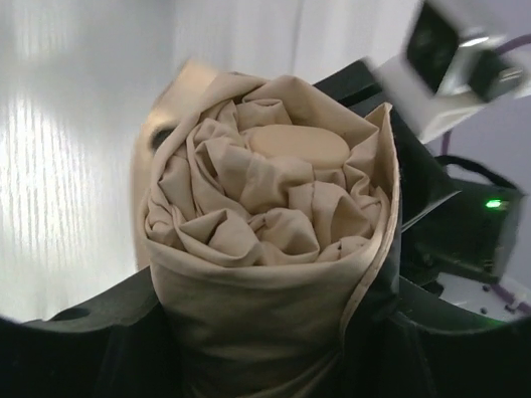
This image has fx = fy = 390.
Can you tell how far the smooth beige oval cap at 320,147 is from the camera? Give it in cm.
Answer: 9.3cm
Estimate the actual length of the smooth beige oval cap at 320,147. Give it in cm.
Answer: 2.3cm
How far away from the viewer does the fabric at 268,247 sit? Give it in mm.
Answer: 82mm
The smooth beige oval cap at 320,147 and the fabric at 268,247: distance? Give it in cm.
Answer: 2.8cm
